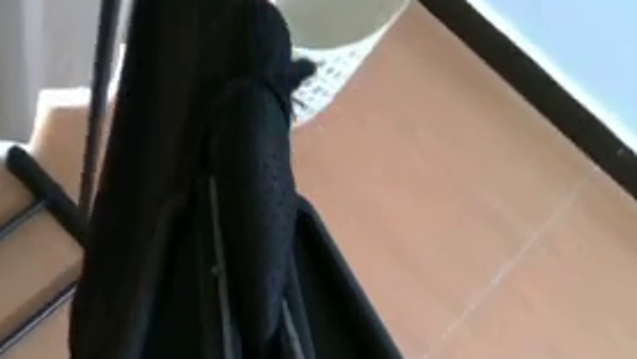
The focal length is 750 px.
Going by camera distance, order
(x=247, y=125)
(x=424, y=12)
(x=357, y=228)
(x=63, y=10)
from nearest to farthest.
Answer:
(x=247, y=125), (x=63, y=10), (x=357, y=228), (x=424, y=12)

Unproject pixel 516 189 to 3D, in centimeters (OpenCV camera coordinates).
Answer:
(40.4, 2.5, 167.9)

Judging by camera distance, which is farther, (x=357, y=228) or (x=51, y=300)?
(x=357, y=228)

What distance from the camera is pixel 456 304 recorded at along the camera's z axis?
4.884 feet

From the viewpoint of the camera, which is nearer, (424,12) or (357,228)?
(357,228)

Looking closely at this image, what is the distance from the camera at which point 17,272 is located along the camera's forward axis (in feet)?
4.03

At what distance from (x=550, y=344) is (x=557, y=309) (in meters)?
0.08

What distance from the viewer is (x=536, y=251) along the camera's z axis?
1.61 m

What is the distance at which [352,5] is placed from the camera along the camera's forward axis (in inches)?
60.12

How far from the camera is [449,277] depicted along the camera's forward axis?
151.6cm

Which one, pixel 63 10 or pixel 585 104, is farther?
pixel 585 104

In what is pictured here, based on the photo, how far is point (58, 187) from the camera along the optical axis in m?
1.30

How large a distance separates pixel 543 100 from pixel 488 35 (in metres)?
0.19

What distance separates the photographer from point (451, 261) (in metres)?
1.54

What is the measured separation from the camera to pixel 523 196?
5.494ft

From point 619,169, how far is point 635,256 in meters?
0.19

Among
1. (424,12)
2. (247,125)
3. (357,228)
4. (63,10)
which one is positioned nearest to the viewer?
(247,125)

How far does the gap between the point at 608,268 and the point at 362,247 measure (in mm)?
530

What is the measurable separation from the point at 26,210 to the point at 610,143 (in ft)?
3.96

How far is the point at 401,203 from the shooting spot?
156.4 centimetres

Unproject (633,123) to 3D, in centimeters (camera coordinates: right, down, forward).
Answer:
(62.5, -11.0, 167.2)

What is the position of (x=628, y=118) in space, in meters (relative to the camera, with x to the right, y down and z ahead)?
(0.618, -0.120, 1.678)

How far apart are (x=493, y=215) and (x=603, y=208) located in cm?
26.5
